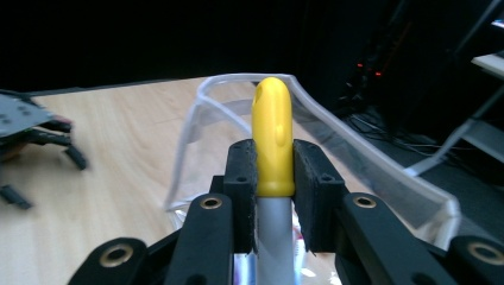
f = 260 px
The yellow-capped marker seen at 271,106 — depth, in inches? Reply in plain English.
The yellow-capped marker seen at 271,106 sits 4.2 inches from the camera.
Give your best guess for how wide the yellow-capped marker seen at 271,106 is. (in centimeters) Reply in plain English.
Measured across, the yellow-capped marker seen at 271,106 comes to 1.5 centimeters.
